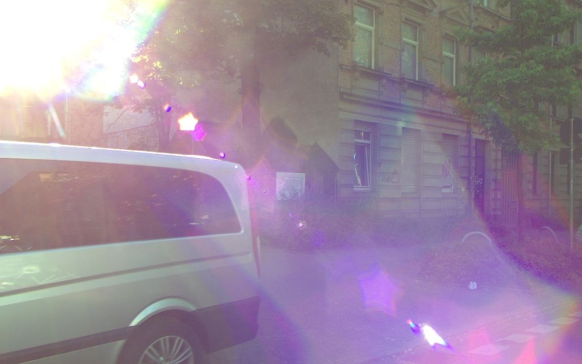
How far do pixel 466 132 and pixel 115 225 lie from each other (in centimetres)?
1801

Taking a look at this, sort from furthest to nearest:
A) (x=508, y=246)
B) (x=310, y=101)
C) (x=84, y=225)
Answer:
1. (x=310, y=101)
2. (x=508, y=246)
3. (x=84, y=225)

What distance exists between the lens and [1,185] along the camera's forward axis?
310 centimetres

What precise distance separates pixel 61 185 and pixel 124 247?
583 millimetres

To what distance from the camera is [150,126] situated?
23430 mm

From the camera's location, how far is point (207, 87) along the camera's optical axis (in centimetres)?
1997

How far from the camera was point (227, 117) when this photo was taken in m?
19.0

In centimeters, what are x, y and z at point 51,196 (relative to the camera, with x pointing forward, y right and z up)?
(327, -153, -9)

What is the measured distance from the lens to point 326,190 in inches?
578

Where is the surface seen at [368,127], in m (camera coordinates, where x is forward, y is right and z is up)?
(16.22, 2.38, 1.62)

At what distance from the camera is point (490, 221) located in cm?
1848

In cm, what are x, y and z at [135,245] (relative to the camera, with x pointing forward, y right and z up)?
(360, -109, -43)

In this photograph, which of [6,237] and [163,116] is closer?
[6,237]

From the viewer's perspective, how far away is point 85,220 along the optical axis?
339 cm

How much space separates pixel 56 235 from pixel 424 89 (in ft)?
52.8

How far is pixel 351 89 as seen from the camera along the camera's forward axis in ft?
50.3

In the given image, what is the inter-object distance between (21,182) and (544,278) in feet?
28.3

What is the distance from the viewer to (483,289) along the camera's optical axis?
872 cm

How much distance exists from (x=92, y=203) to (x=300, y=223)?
27.7 feet

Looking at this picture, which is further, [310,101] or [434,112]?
[434,112]

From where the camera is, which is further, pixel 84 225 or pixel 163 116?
pixel 163 116

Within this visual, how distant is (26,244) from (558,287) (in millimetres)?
8901

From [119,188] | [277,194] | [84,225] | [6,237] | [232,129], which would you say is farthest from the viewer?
[232,129]
